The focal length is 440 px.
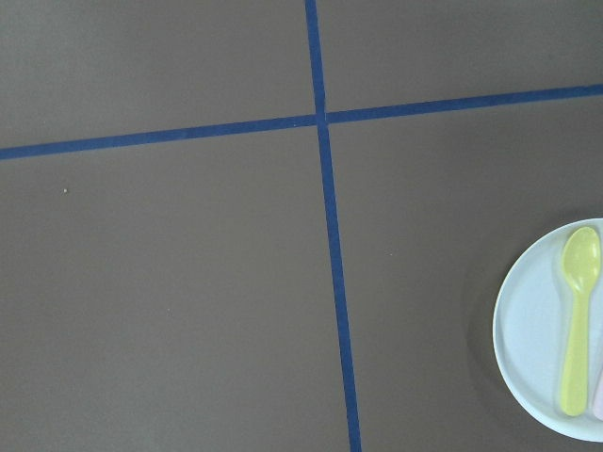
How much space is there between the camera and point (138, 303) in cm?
40.2

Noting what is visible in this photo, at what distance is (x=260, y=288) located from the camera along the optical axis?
1.308 feet

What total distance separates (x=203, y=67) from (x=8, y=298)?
0.279 metres

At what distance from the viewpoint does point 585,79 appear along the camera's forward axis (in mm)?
389

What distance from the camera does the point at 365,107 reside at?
39.5 cm

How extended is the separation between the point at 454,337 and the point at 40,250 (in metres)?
0.387

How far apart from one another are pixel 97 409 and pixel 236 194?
9.33 inches

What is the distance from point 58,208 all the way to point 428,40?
0.369 meters

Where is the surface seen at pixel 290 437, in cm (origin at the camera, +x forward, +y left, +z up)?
(39.9, 1.0, -19.0)

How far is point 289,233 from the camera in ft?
1.304

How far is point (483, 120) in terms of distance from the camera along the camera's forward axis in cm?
39.2

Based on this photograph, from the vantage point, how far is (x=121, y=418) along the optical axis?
404 mm

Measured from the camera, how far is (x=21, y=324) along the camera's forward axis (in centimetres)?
40.5

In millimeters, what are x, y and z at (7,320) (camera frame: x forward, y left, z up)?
(405, 274, -86)

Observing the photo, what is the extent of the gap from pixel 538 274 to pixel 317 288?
19.3 centimetres

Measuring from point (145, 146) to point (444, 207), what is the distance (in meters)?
0.276

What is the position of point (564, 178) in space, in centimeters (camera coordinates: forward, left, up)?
(39.1, -23.5, 4.5)

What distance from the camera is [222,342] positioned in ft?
1.313
